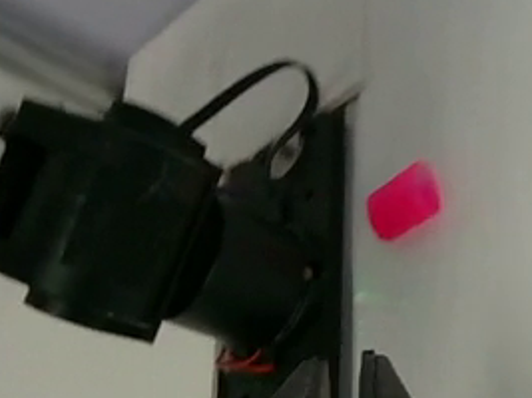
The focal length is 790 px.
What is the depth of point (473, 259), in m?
0.321
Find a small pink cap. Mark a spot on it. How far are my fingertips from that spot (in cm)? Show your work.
Where the fingertips would meet: pixel (345, 372), depth ≈ 14.9 cm
Small pink cap: pixel (405, 203), depth ≈ 34.5 cm
Ahead = object depth - fingertip depth = 34.5 - 14.9 = 19.6 cm
Right of the fingertips ≈ 1.9 cm
Down from the fingertips ≈ -4.8 cm
Distance = √(ahead² + right² + down²) = √(19.6² + 1.9² + (-4.8)²) = 20.3 cm
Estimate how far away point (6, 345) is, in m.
0.663
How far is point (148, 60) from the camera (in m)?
0.637
